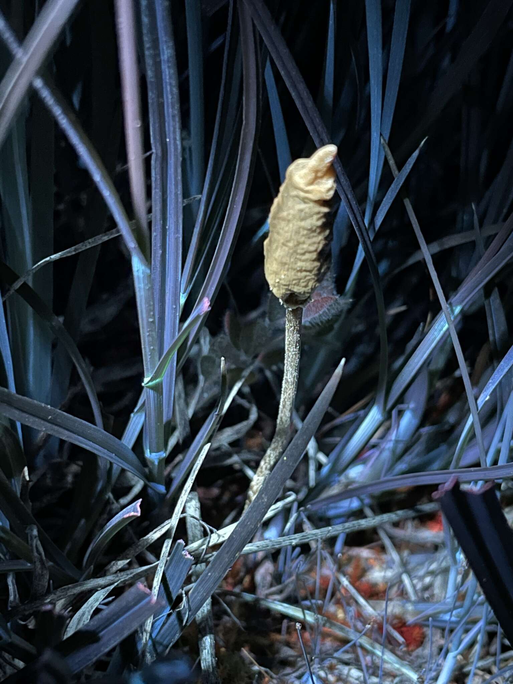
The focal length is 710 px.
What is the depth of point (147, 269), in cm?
20.8
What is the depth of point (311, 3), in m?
0.260
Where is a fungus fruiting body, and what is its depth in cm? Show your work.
Location: (295, 274)
Endpoints: (249, 503), (320, 148)
Size in pixels = √((320 - 249)² + (503 - 148)²) = 362 px
Actual size ≈ 9.0 cm
Depth = focal length × actual size / size in pixels = 710 × 9.0 / 362 = 17.7 cm
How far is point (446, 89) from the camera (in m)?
0.240
